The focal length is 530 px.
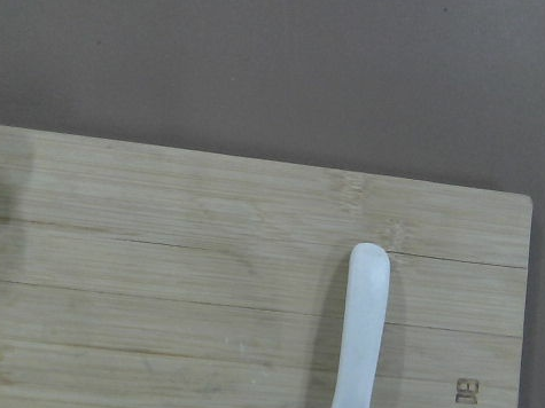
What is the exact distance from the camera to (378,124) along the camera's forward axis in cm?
25.0

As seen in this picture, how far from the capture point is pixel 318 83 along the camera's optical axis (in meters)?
0.251

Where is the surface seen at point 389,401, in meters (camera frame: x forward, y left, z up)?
(0.224, -0.050, -0.085)

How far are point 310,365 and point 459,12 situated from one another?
18.2cm

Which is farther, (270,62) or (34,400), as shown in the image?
(270,62)

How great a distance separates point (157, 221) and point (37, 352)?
7.1 cm

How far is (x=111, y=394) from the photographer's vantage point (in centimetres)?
21.9

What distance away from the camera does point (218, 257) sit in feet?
0.746

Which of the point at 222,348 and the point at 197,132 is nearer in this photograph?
the point at 222,348

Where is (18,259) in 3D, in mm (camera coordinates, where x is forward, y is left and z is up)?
(223, 103, -23)

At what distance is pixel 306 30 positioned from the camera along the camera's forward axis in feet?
0.832

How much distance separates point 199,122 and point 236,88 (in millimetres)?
23

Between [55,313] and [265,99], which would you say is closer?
[55,313]

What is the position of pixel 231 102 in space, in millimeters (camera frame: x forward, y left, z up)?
(248, 19, 47)

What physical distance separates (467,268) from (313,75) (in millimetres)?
113

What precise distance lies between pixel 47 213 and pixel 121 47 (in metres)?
0.082

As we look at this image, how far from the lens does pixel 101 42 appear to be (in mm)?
248

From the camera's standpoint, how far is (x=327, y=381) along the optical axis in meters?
0.224

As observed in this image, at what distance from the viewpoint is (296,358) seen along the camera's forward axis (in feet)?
0.735

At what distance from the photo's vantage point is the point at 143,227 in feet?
0.746

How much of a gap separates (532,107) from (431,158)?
0.189 feet
